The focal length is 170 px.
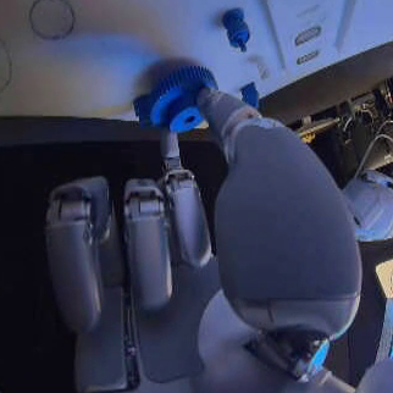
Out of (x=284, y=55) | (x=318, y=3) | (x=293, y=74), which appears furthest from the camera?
(x=293, y=74)

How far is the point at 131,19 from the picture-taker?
6.1cm

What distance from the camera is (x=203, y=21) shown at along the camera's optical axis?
7.4 centimetres

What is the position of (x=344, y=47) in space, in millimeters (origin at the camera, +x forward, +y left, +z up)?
(99, -161, 125)

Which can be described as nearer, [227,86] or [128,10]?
[128,10]

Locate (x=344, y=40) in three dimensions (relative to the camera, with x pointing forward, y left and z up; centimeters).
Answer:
(8.9, -14.9, 12.0)

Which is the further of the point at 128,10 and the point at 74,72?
the point at 74,72

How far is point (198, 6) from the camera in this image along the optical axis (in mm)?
64

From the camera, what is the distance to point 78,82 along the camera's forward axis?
8.8 cm

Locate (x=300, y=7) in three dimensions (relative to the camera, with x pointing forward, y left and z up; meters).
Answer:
(0.060, -0.064, 0.093)

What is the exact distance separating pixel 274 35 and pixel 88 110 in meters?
0.169

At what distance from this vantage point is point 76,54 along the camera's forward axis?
2.62 inches

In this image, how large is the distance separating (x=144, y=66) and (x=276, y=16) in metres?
0.095

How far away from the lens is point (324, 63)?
0.132m

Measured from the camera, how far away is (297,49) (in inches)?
4.02

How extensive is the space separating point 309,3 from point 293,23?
0.74 inches

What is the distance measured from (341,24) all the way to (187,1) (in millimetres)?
131

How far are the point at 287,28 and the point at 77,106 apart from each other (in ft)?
0.580

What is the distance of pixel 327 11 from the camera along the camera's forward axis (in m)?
0.059

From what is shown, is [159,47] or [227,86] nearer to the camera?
[159,47]

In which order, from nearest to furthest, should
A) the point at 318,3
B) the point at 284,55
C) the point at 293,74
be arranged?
the point at 318,3, the point at 284,55, the point at 293,74

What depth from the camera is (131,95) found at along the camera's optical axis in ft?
0.425
